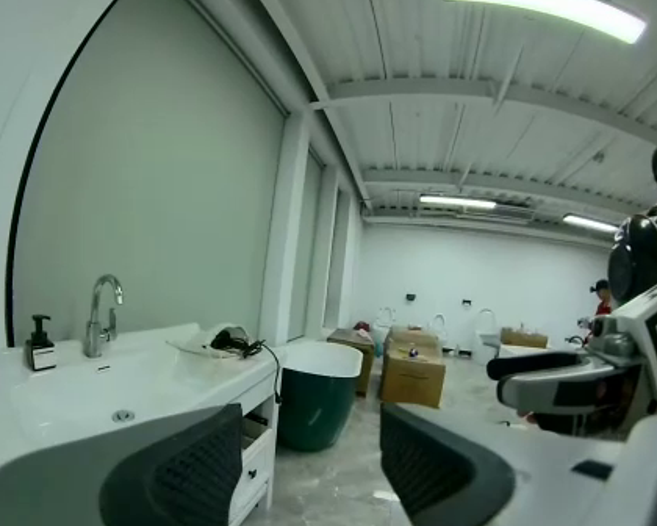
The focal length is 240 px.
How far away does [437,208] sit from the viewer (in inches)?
179.53

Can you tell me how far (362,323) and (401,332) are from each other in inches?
87.23

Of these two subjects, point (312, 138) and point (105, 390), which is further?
point (312, 138)

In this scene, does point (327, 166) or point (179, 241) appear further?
point (327, 166)

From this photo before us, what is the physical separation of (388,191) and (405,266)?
1.616 meters

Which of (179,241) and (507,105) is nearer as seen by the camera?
(179,241)

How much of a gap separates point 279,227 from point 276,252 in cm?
21.0

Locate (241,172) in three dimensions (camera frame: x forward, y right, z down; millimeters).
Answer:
(1528, -586, -627)

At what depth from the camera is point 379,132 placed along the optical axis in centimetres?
272.1

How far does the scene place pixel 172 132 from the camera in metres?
0.967

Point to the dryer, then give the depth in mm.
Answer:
[232,343], 861 mm

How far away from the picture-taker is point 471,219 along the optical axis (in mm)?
4285

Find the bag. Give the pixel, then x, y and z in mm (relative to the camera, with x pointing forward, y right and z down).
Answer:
[199, 346], at (754, -470, 298)

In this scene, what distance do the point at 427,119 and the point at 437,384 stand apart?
2.775m

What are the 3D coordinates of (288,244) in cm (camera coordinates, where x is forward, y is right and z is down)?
(193.3, -32.8, -15.2)

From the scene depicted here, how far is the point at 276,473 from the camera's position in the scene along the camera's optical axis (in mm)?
1007

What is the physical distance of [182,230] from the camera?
1.087m

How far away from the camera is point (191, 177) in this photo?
3.676 feet

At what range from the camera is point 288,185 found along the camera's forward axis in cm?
195.3
